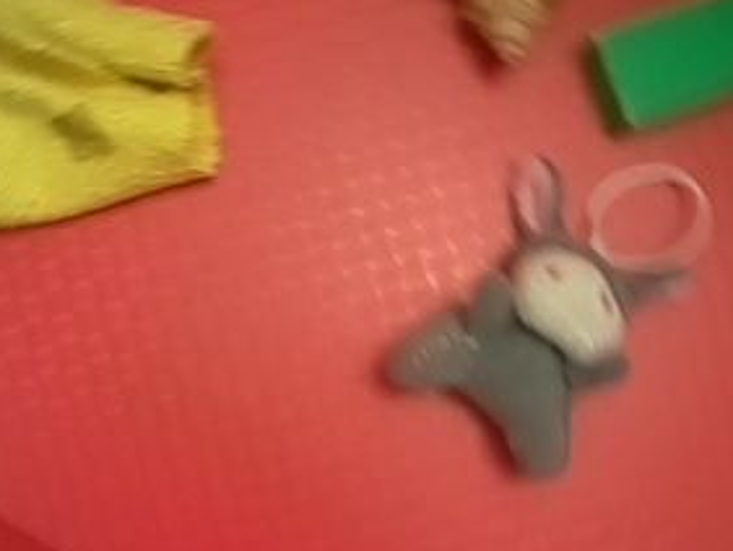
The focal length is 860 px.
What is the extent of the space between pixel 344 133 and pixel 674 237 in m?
0.108

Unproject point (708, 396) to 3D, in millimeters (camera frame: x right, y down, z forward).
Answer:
(109, 38, 274)

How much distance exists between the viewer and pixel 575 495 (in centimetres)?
26.8

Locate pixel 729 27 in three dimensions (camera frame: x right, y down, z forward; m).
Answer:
(0.110, -0.075, 0.273)

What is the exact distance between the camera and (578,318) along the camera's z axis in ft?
0.755

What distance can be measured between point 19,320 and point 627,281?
0.610 feet

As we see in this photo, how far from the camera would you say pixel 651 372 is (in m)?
0.273

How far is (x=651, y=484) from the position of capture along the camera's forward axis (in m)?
0.270

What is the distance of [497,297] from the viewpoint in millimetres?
236

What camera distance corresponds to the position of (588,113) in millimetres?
277

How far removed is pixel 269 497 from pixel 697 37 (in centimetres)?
19.2

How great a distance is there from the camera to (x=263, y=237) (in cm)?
26.6

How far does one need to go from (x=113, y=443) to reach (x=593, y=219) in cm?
16.4

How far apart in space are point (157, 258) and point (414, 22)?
0.350 feet

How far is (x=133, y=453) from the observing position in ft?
0.847

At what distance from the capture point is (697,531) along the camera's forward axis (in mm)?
270

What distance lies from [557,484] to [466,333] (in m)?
0.066

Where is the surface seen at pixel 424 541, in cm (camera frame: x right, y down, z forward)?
(1.9, 8.3, 26.3)
